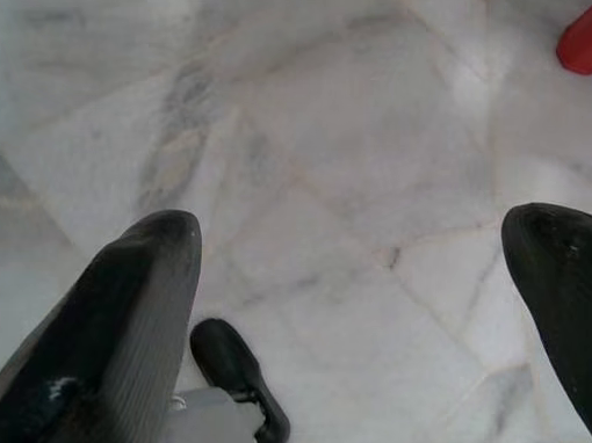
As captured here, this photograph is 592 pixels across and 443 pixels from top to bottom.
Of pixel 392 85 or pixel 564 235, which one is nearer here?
pixel 564 235

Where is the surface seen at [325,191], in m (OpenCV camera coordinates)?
(0.044, -0.044, 0.696)

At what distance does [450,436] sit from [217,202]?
0.464 m

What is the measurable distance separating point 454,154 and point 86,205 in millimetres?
558

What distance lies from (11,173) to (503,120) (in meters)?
0.758

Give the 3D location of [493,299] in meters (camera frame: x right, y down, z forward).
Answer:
(0.283, 0.112, 0.676)

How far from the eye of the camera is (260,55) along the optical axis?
2.376ft

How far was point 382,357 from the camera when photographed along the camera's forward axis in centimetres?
66.9

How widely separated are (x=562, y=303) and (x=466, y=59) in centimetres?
72.7

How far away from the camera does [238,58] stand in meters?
0.725

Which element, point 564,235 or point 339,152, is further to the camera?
point 339,152

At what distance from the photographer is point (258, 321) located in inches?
26.65

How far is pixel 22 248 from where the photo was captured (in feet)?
2.301

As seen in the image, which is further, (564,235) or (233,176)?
(233,176)

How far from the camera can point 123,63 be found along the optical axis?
0.735 metres

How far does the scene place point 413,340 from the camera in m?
0.671

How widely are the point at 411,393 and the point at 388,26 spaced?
55.2 centimetres

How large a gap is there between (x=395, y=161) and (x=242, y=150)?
23.1 centimetres

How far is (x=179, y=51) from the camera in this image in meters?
0.731

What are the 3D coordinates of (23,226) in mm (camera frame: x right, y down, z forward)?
(-409, 7, 705)

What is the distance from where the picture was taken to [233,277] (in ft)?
2.247
